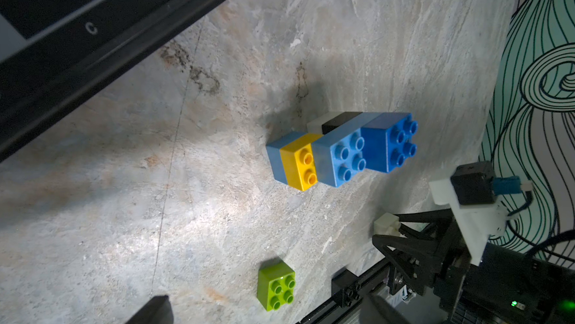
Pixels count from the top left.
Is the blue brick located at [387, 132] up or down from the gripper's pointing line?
up

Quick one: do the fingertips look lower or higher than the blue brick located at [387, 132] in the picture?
lower

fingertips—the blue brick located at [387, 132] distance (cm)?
12.8

